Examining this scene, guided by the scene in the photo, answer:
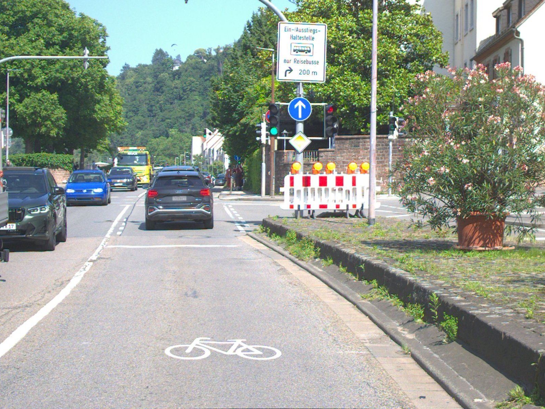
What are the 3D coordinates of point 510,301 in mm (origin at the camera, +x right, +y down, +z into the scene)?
(2036, 820, 9984)

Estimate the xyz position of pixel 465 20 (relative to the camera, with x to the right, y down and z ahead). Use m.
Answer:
(11.24, -10.65, 68.00)

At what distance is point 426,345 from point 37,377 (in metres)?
3.30

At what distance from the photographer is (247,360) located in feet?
31.5

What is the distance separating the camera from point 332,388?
837 cm

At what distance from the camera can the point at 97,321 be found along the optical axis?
477 inches

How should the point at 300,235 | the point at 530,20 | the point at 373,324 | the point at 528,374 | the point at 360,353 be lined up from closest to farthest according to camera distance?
1. the point at 528,374
2. the point at 360,353
3. the point at 373,324
4. the point at 300,235
5. the point at 530,20

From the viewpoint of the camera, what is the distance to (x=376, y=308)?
12.8m

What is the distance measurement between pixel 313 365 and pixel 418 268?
4.08 metres

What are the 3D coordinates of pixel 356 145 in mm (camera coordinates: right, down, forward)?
(3537, -2482, 49026)

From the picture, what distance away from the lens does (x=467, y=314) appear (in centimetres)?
966

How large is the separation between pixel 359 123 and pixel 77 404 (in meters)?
43.4

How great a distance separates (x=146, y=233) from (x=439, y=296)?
1749 cm

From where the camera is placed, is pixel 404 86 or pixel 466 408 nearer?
pixel 466 408

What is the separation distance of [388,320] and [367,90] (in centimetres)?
3833

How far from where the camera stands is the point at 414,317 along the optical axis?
38.0 ft

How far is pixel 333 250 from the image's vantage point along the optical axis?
62.3 ft

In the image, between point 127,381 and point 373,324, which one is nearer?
point 127,381

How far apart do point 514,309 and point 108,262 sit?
35.7ft

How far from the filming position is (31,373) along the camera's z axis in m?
9.05

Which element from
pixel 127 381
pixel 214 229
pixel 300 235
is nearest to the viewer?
pixel 127 381

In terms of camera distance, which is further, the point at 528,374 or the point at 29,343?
the point at 29,343

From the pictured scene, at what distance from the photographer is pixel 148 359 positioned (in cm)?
967
